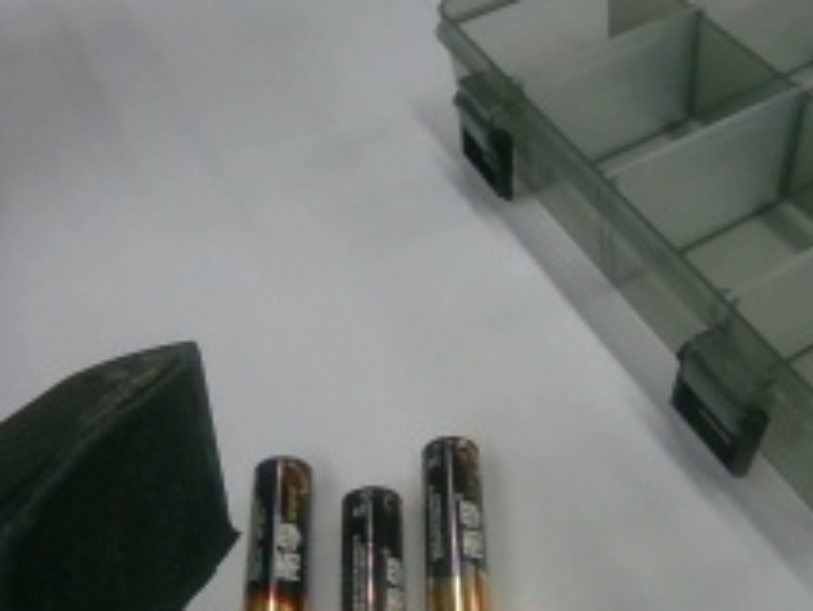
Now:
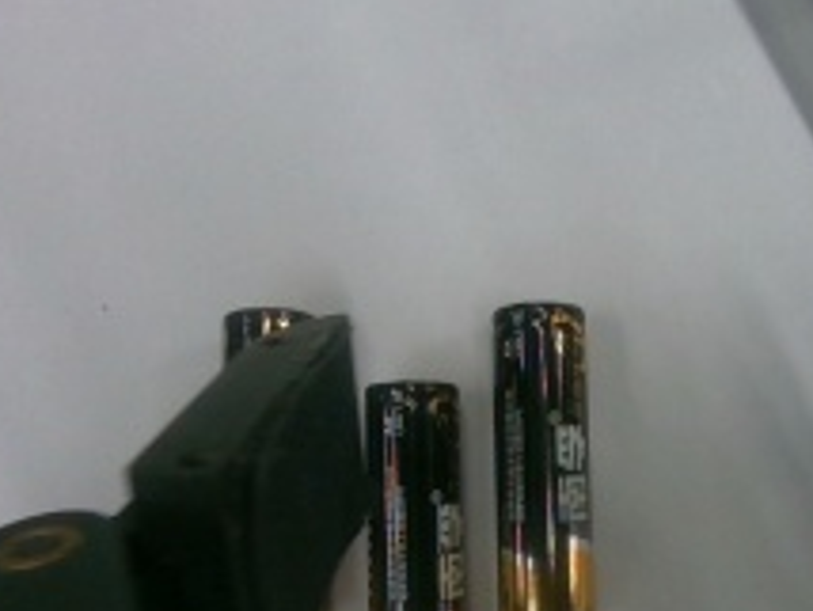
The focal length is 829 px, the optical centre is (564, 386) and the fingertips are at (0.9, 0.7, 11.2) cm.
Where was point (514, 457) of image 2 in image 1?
[434, 523]
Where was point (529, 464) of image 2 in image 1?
[443, 527]
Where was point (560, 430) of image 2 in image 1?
[462, 504]
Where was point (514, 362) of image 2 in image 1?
[433, 471]
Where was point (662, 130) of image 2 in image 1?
[523, 356]
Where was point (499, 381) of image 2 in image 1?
[425, 485]
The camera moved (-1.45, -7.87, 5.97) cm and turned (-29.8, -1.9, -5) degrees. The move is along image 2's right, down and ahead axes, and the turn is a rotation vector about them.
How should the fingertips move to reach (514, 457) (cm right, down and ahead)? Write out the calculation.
Same point in image 1: (434, 523)
Lens distortion: small
Corrected for the turn = (434, 523) rotated by (29.8, 1.9, 5) degrees = (464, 67)
Disparity in y = 67 - 457 = -390 px
Pixels from centre = 67 - 386 = -319 px
Depth = (focal length * move down - pixels from centre * move ahead) / disparity = (829 * (-7.87) - (-319) * 5.97) / (-390) = (-6524.23 - (-1904.43)) / (-390) = -4619.8 / (-390) = 11.8 cm
Right of the camera = (x - centre x) * depth / focal length = (514 - 564) * 11.8 / 829 = -0.7 cm
Down from the camera = (y - centre y) * depth / focal length = (457 - 386) * 11.8 / 829 = 1.0 cm
Offset = (right, down, depth) - fingertips = (-0.7, 1.0, 11.8) - (0.9, 0.7, 11.2) = (-1.6, 0.3, 0.6) cm
Is that point where the fingertips would close? yes
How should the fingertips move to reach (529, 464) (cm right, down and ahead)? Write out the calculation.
Same point in image 1: (443, 527)
Lens distortion: small
Corrected for the turn = (443, 527) rotated by (29.8, 1.9, 5) degrees = (473, 72)
Disparity in y = 72 - 464 = -392 px
Pixels from centre = 72 - 386 = -314 px
Depth = (focal length * move down - pixels from centre * move ahead) / disparity = (829 * (-7.87) - (-314) * 5.97) / (-392) = (-6524.23 - (-1874.58)) / (-392) = -4649.65 / (-392) = 11.9 cm
Right of the camera = (x - centre x) * depth / focal length = (529 - 564) * 11.9 / 829 = -0.5 cm
Down from the camera = (y - centre y) * depth / focal length = (464 - 386) * 11.9 / 829 = 1.1 cm
Offset = (right, down, depth) - fingertips = (-0.5, 1.1, 11.9) - (0.9, 0.7, 11.2) = (-1.4, 0.4, 0.7) cm
Is that point where the fingertips would close? yes
